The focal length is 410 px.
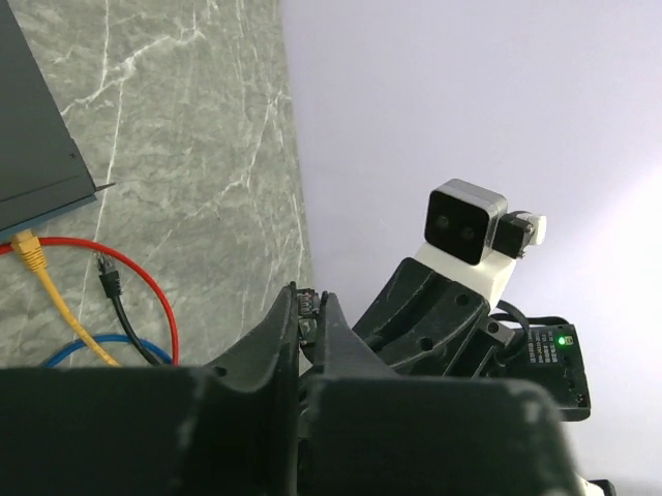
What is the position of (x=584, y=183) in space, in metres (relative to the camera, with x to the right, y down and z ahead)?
(0.383, -0.101, 0.601)

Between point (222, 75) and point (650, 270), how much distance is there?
664 millimetres

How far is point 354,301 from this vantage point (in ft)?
2.486

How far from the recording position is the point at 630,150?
1.881 ft

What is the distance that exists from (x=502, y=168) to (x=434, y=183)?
0.107m

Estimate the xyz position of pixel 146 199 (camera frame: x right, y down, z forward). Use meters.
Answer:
(-0.184, -0.051, 0.404)

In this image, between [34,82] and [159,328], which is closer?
[34,82]

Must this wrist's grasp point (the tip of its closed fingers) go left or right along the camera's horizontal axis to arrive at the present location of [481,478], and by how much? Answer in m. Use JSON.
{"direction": "right", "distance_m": 0.017}

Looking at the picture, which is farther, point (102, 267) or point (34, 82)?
point (102, 267)

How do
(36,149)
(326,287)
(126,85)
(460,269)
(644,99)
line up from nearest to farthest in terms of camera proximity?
(460,269) → (36,149) → (126,85) → (644,99) → (326,287)

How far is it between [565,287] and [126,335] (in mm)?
610

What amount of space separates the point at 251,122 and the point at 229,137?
0.072m

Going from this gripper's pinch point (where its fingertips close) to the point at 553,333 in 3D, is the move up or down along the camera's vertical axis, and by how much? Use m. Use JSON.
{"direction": "down", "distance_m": 0.037}

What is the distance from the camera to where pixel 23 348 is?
0.288 metres

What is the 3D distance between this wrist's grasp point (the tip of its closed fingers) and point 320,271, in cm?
62.5

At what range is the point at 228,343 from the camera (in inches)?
19.89

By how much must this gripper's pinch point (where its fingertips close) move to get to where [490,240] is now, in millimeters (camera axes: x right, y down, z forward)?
(100, -24, 87)

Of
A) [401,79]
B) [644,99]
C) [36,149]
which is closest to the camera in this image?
[36,149]

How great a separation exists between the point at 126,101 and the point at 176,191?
3.95 inches

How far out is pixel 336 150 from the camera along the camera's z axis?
73.8 cm

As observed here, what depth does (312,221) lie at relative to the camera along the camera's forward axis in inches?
30.25

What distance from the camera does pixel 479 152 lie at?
2.138 ft

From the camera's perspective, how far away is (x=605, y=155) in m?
0.586

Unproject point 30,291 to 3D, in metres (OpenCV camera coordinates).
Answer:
(-0.221, 0.030, 0.295)

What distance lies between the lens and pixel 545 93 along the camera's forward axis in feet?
1.997

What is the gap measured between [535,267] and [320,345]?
2.089 feet

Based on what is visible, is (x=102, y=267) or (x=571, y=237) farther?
(x=571, y=237)
